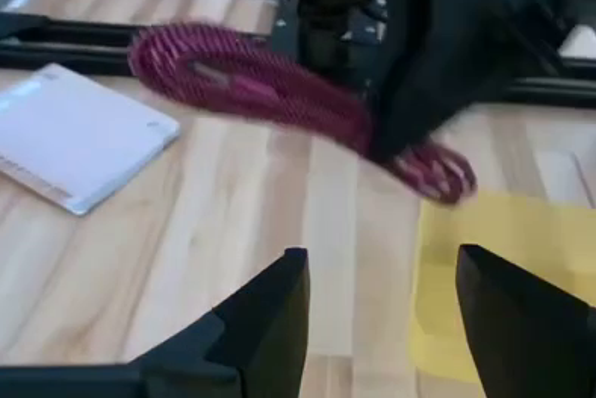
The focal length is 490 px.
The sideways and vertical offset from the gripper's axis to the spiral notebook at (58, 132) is 10.7 inches left and 2.2 inches down.
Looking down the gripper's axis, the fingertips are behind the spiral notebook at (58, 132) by 13.6 inches.
